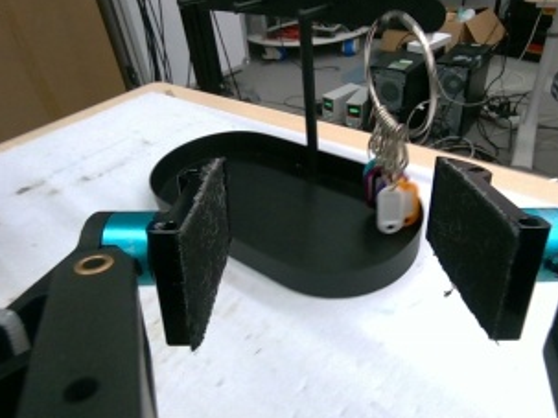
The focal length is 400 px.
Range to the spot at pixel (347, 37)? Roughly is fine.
2.8 m.
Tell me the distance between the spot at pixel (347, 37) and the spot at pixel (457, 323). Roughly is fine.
2.9 m.
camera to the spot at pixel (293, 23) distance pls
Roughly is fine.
2.8 m.
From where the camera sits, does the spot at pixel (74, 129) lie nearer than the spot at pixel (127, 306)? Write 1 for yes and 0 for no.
0
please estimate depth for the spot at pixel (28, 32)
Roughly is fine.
1.7 m.
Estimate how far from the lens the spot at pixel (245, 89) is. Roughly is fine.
2.5 m.
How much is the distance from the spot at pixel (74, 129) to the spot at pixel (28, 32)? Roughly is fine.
1.4 m.
